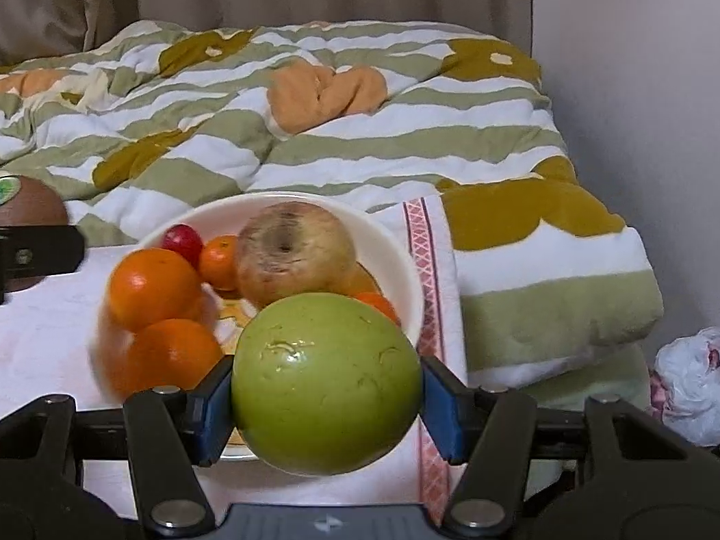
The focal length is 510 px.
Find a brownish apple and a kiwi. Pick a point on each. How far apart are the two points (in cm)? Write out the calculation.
Brownish apple: pixel (296, 252), depth ≈ 27.9 cm
Kiwi: pixel (8, 204), depth ≈ 17.6 cm
Difference across the image ≈ 11.3 cm
Depth difference = 27.9 − 17.6 = 10.3 cm
Straight-line distance = √(difference across the image² + depth difference²) = √(11.3² + 10.3²) = 15.3 cm
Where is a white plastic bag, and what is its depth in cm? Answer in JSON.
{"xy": [703, 382], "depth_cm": 50.2}
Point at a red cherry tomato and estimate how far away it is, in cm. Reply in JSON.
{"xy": [183, 238], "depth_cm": 33.3}
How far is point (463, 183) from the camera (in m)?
0.695
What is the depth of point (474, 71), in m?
0.930
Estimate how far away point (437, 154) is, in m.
0.745
